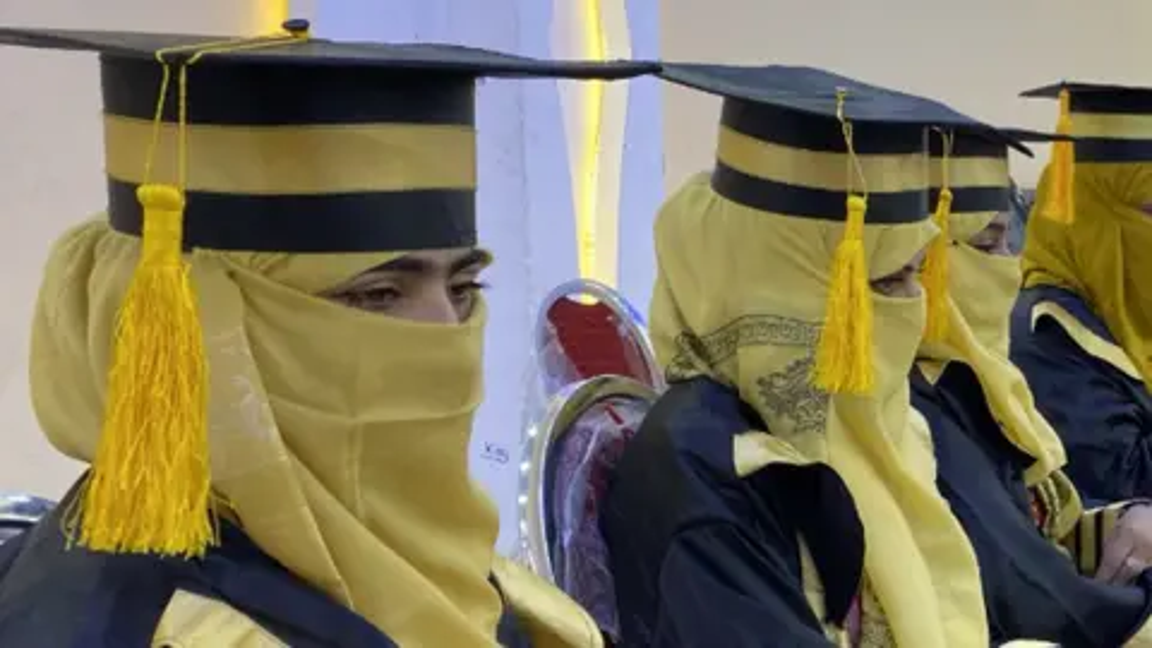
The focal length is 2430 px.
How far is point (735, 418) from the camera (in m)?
1.92
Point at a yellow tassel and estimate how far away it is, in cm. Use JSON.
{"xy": [152, 406], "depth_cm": 140.1}
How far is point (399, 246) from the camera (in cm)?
151.0
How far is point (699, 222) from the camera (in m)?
1.99
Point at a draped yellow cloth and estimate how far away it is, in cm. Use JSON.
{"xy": [990, 344], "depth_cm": 236.4}
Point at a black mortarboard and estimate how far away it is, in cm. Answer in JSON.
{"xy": [814, 142], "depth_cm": 193.5}
